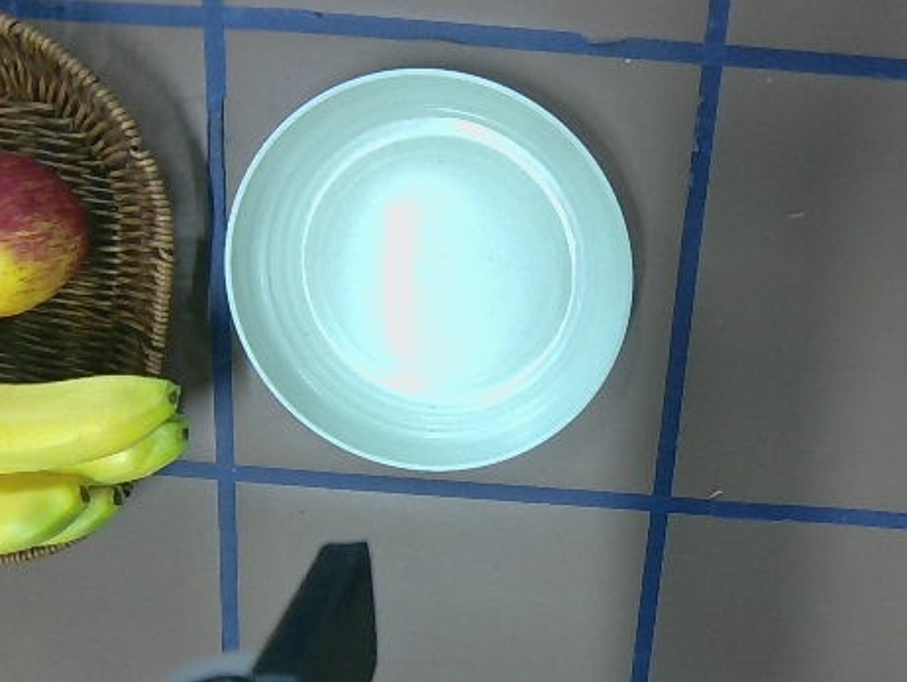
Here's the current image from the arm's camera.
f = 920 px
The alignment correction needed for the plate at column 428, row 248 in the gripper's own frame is 94 millimetres to the left and 19 millimetres up.
